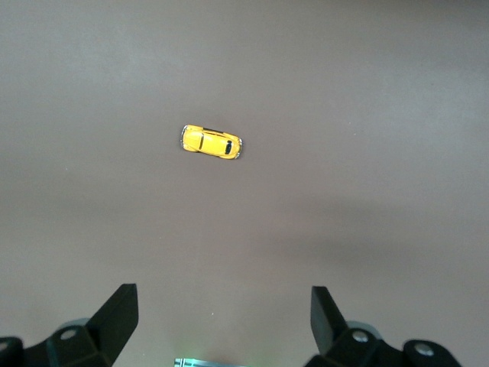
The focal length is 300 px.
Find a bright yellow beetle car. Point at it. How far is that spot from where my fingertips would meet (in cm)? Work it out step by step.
Where the fingertips would meet: at (226, 292), depth ≈ 16.4 cm
Bright yellow beetle car: at (206, 141), depth ≈ 53.0 cm
Ahead = object depth − fingertip depth = 53.0 − 16.4 = 36.6 cm
Right of the fingertips ≈ -6.0 cm
Down from the fingertips ≈ -13.8 cm
Total distance = √(ahead² + right² + down²) = √(36.6² + (-6.0)² + (-13.8)²) = 39.6 cm
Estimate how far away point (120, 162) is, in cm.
57.0
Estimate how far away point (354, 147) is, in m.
0.570
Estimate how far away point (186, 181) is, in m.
0.580
